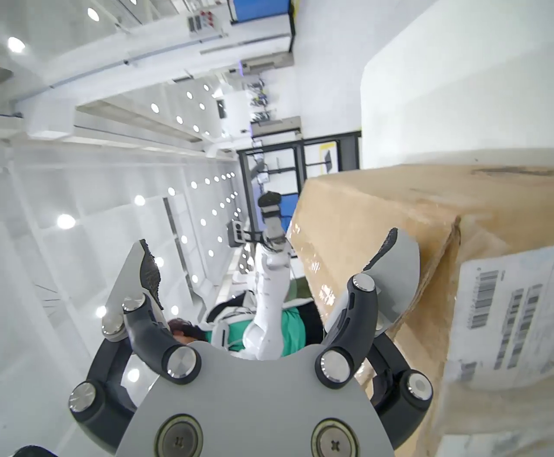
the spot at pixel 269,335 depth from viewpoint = 0.656 metres
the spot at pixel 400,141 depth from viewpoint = 0.336 metres
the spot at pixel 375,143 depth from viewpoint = 0.427 metres
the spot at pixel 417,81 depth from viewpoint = 0.270 metres
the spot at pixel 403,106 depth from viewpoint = 0.312 metres
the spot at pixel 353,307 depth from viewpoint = 0.075 metres
